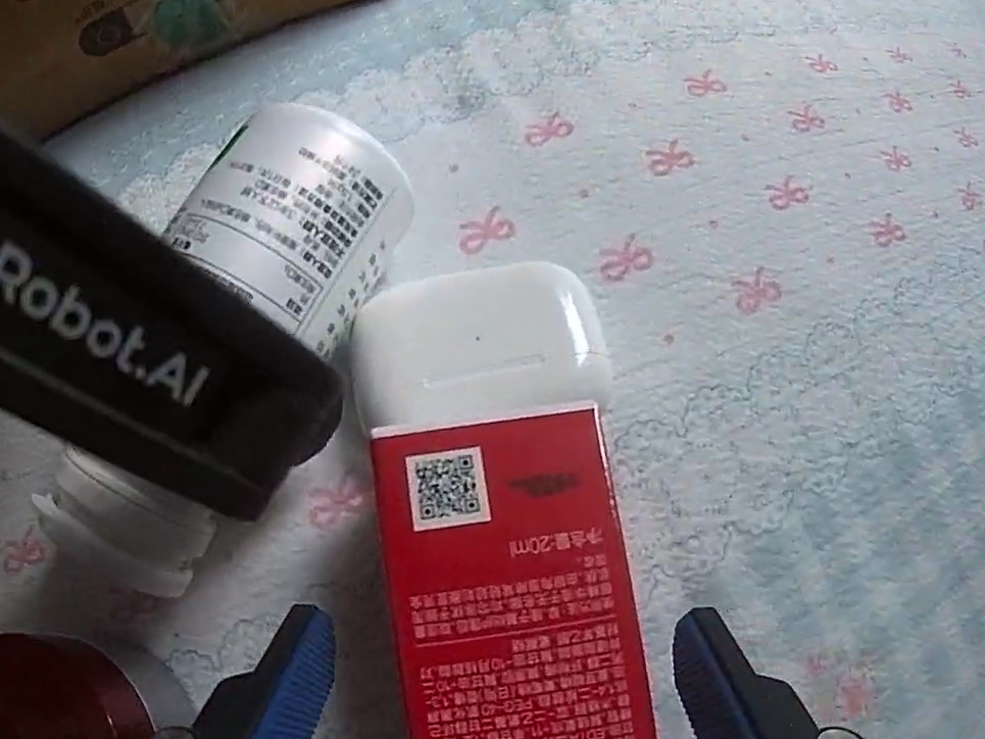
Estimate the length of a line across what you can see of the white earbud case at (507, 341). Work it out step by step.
Real size ≈ 4.8 cm
Edges: (350, 361), (602, 329)
Size in the image = √((602 − 350)² + (361 − 329)²) = 254 px
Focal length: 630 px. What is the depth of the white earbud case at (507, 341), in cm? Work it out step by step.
Distance from the camera = focal length × real size ÷ size in the image = 630 × 4.8 ÷ 254 = 11.9 cm
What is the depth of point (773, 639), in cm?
11.5
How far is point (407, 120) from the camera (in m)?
0.146
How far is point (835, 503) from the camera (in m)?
0.124
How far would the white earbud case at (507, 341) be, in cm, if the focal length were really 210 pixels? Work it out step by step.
Distance from the camera = focal length × real size ÷ size in the image = 210 × 4.8 ÷ 254 = 4.0 cm
